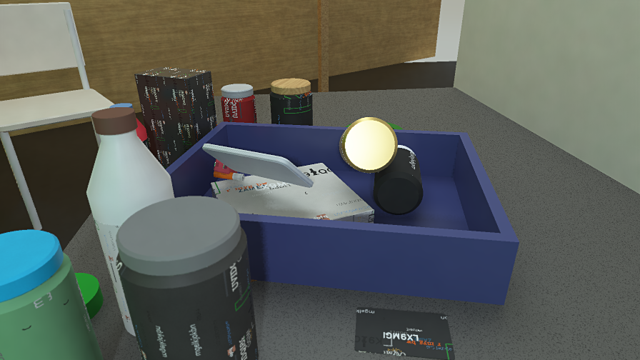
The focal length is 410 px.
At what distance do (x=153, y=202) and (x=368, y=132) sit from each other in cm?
25.6

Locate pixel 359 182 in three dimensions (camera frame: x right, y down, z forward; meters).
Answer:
(0.062, 0.004, 0.652)

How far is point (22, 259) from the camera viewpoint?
0.268 meters

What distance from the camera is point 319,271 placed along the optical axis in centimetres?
42.8

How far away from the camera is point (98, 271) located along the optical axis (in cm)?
46.3

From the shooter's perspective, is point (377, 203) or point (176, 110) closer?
point (377, 203)

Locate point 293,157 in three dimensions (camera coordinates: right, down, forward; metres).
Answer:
(-0.044, -0.038, 0.694)

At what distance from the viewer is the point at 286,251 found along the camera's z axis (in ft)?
1.391

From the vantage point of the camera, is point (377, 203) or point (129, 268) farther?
point (377, 203)

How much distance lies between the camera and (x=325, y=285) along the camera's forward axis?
43.5 centimetres

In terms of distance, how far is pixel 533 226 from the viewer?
0.539m

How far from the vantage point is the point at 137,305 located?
0.269 metres

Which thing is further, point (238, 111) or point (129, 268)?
point (238, 111)

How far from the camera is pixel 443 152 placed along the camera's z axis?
65.0cm

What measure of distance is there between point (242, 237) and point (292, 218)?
12.2 centimetres

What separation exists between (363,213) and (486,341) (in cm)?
20.4

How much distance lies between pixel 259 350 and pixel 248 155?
0.221 metres

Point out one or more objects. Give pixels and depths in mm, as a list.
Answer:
- phone (259, 164): 502 mm
- jar (188, 281): 258 mm
- battery (229, 176): 595 mm
